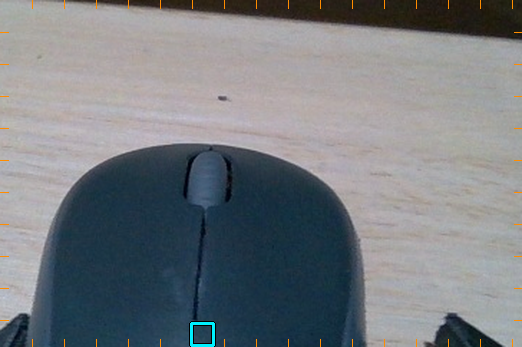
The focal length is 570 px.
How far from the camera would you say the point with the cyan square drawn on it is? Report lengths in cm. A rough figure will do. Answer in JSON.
{"result_cm": 8}

